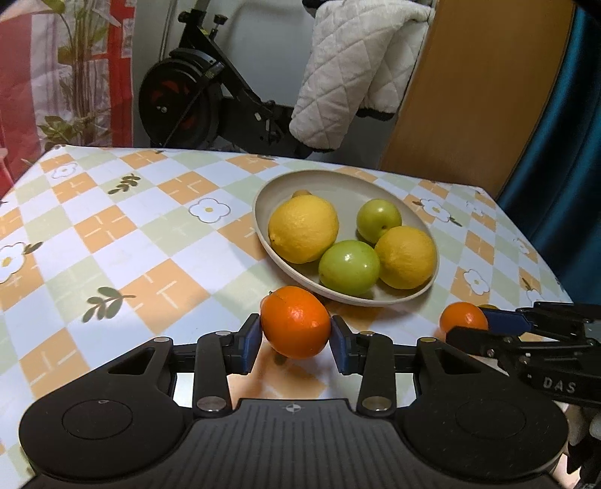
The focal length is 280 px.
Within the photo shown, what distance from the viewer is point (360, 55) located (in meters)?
0.56

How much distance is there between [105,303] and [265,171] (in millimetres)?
258

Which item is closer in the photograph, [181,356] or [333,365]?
[181,356]

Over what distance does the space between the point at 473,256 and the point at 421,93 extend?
38.4 centimetres

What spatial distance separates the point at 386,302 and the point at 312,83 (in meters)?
0.67

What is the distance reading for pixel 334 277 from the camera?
0.687ft

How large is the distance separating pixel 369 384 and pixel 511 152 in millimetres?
691

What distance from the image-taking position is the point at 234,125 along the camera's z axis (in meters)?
1.03

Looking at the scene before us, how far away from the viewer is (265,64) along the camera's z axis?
106.4cm

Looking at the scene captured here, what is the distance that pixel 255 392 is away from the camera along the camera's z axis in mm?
167

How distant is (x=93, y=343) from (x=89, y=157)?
311mm

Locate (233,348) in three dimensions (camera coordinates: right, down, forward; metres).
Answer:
(-0.024, 0.037, 0.105)

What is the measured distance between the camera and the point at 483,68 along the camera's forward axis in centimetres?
38.9

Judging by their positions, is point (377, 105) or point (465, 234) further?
point (377, 105)

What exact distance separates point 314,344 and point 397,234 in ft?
0.44

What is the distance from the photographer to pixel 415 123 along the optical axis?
0.54 metres

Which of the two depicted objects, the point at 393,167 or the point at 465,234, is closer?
the point at 465,234

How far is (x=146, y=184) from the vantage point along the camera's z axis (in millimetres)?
296

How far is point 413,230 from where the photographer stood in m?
0.23

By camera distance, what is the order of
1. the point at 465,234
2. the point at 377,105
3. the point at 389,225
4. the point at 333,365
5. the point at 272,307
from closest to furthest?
the point at 272,307 < the point at 333,365 < the point at 389,225 < the point at 465,234 < the point at 377,105

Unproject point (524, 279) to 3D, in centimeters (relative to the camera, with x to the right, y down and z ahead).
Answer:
(35.2, 3.8, 32.1)

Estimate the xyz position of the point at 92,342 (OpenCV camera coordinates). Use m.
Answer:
(-0.146, 0.064, 0.158)

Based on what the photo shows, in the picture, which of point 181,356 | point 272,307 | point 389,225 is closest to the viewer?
point 181,356
